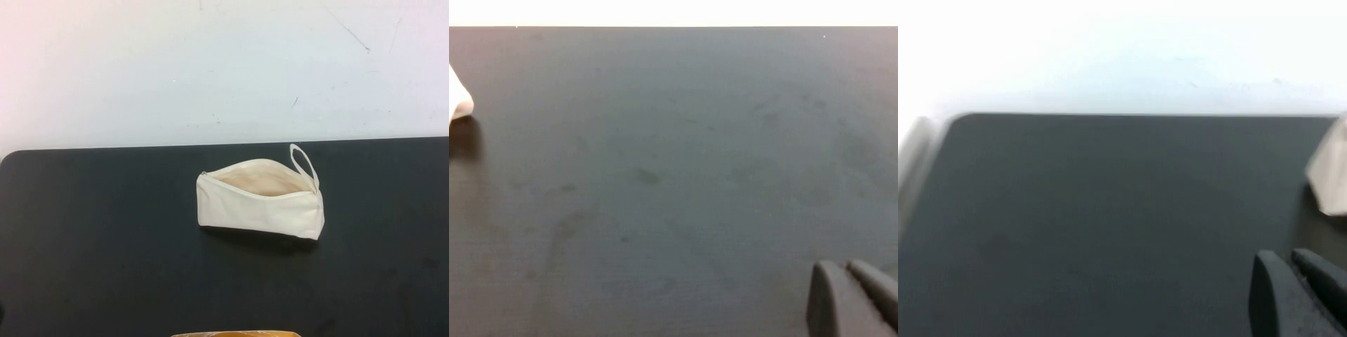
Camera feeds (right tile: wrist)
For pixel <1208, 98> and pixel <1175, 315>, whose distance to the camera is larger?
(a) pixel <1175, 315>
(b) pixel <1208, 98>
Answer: b
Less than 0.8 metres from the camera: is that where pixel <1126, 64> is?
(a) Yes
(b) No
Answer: a
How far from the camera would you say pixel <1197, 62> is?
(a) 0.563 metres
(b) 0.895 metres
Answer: a
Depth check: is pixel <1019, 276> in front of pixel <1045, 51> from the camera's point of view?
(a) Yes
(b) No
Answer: a
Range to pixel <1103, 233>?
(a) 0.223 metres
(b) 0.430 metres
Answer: b
